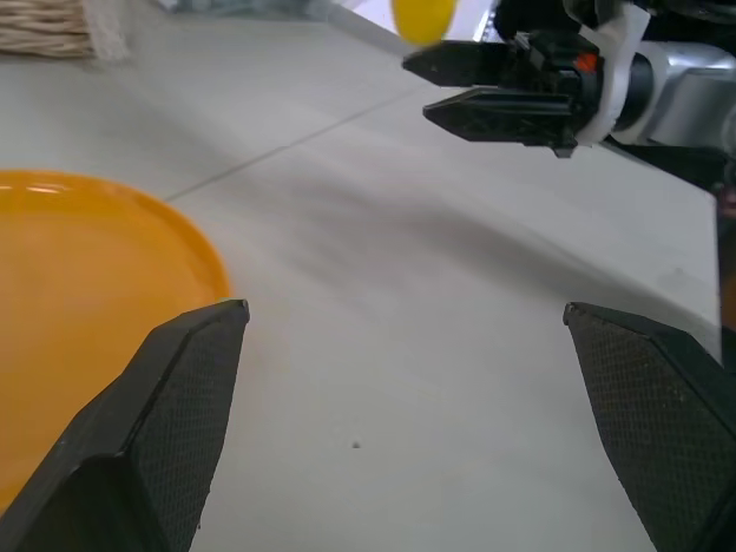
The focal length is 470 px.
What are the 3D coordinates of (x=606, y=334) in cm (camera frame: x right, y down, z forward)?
(4.3, 1.1, 8.4)

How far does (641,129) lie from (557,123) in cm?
5.6

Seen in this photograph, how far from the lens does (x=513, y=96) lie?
24.5 centimetres

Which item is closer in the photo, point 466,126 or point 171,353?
point 171,353

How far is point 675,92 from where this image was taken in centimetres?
25.8

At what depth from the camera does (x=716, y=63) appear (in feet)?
0.84

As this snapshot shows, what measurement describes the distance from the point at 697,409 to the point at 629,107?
0.25 meters

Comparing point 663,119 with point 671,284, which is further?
point 671,284

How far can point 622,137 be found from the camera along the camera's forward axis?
27.7 cm

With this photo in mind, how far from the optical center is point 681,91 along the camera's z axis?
257mm

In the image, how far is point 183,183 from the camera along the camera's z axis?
13.05 inches

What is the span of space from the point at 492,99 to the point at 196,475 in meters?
0.23

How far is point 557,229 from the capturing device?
436 millimetres

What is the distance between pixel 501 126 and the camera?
254 mm

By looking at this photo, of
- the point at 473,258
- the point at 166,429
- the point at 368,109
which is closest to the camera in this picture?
the point at 166,429

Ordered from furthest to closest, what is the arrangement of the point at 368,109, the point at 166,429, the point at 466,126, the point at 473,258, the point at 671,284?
the point at 368,109, the point at 671,284, the point at 473,258, the point at 466,126, the point at 166,429

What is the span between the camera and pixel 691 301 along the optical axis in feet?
1.35

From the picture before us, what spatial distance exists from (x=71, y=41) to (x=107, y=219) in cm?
23.2

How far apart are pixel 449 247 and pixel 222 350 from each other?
0.966 feet

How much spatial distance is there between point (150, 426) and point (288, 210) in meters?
0.29

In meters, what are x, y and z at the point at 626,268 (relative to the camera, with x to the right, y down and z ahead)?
(0.233, -0.007, 0.419)

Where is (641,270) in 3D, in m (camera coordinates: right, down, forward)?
(0.248, -0.005, 0.423)

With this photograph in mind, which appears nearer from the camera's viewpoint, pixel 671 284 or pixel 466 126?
pixel 466 126
